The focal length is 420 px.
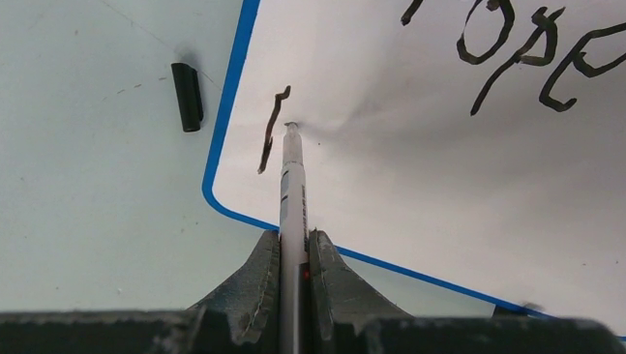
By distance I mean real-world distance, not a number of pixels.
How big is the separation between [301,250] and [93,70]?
207mm

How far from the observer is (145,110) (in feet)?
0.848

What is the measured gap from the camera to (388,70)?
6.50 inches

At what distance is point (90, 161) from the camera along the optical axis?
25.2cm

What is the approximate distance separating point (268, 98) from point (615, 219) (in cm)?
17.6

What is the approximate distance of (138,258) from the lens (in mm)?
254

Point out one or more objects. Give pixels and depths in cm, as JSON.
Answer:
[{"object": "loose cap", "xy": [187, 97], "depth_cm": 25.6}, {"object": "marker", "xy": [293, 186], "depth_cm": 15.5}]

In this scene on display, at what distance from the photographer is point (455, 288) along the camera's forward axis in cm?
26.3

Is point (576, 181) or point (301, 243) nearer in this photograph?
point (301, 243)

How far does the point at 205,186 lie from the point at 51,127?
11.0cm

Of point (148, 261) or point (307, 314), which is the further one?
point (148, 261)

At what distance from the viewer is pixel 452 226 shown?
8.82 inches

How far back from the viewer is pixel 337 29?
0.513 feet

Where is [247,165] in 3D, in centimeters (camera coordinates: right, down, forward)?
(-3.4, -0.6, 21.2)

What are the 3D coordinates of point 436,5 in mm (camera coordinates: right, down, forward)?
(42, -59, 146)

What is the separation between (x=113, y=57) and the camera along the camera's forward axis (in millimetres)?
257

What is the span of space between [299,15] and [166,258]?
17.3 cm

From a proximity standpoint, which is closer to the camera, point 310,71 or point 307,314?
point 307,314
